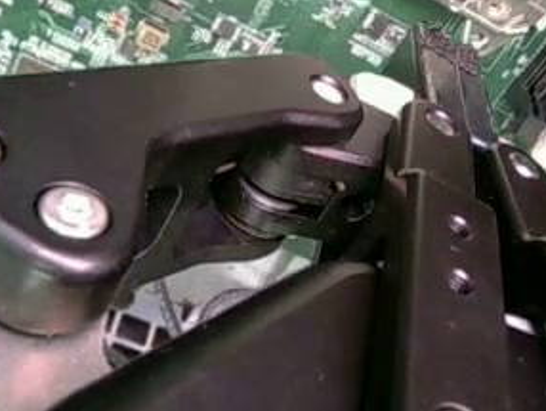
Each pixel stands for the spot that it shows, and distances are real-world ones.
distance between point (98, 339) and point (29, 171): 1.8 cm
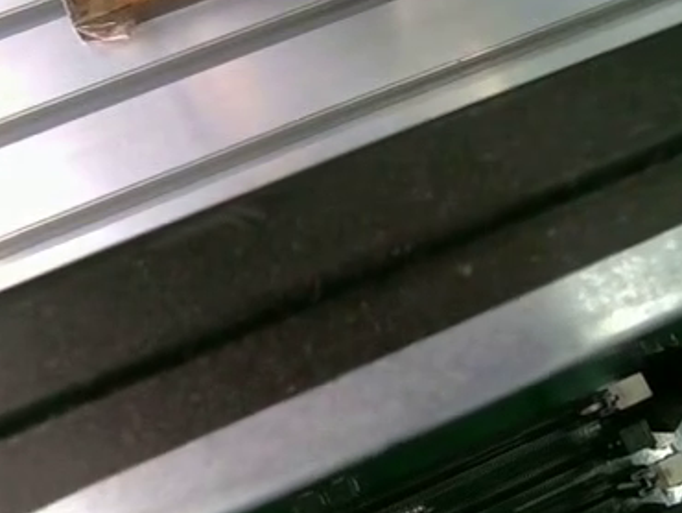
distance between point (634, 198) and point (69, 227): 22.4 cm
